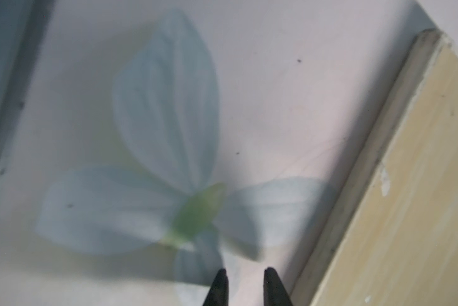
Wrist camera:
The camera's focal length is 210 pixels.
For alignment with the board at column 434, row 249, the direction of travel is right.
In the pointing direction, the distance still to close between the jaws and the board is 3.3 centimetres.
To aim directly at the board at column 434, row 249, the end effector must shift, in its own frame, down.
